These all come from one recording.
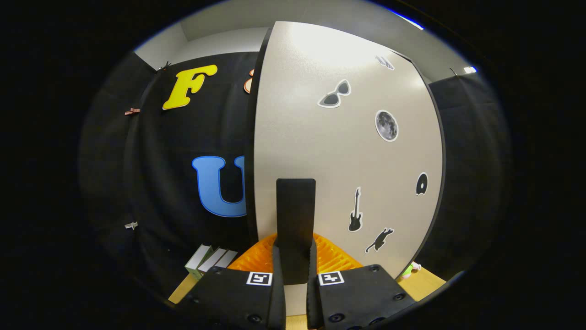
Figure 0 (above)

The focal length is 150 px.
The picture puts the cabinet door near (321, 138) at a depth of 158 millimeters.
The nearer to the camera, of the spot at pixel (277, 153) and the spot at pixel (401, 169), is the spot at pixel (277, 153).
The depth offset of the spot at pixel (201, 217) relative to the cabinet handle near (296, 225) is 440 millimeters.
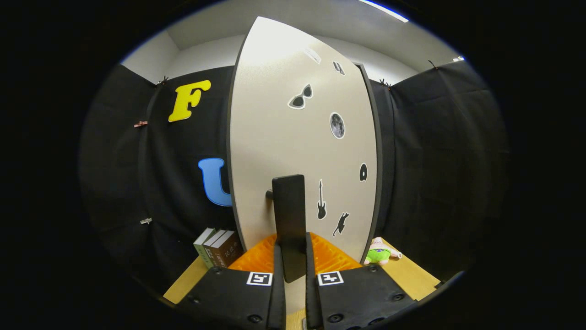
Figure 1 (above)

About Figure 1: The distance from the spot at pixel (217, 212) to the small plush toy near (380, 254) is 815 millimeters.
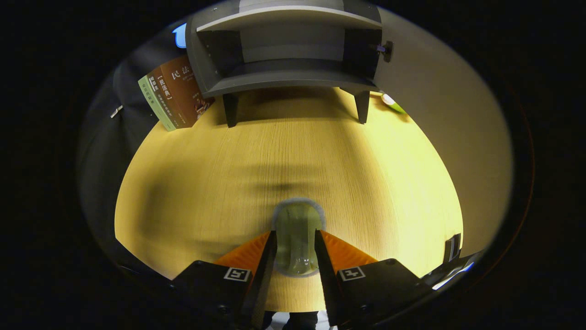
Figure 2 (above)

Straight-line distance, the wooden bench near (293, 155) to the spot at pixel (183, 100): 380 millimeters.
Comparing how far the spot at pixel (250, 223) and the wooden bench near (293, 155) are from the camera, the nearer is the spot at pixel (250, 223).
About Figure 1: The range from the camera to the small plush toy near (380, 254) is 432 millimeters.
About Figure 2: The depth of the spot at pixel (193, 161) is 269 millimeters.
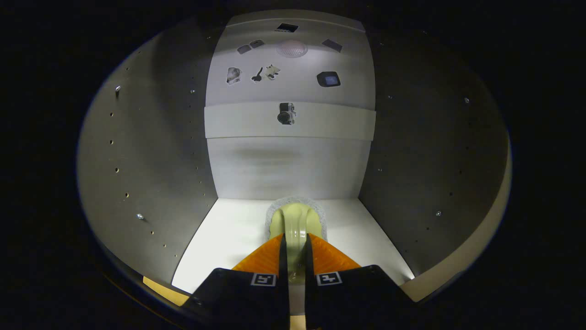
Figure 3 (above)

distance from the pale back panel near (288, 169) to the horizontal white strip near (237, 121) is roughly 140 millimeters
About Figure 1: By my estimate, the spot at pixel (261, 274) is 65 millimeters from the camera.
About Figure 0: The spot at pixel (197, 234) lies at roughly 548 millimeters from the camera.
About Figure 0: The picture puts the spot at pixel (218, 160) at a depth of 572 millimeters.
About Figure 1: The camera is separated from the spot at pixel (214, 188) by 705 millimeters.
